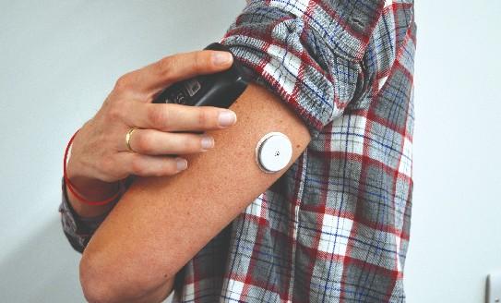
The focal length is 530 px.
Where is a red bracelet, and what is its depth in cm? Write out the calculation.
Location: (72, 186)
Edges: (65, 151), (101, 204)
Apparent size = √((101 − 65)² + (204 − 151)²) = 64 px
Real size ≈ 6.5 cm
Distance = focal length × real size ÷ apparent size = 530 × 6.5 ÷ 64 = 53.8 cm
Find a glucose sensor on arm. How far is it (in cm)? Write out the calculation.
Location: (273, 152)
Edges: (265, 172), (281, 133)
Apparent size = √((281 − 265)² + (172 − 133)²) = 42 px
Real size ≈ 3.2 cm
Distance = focal length × real size ÷ apparent size = 530 × 3.2 ÷ 42 = 40.4 cm
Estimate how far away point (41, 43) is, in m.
0.72
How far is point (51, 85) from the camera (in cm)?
73.3
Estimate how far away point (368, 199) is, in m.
0.48
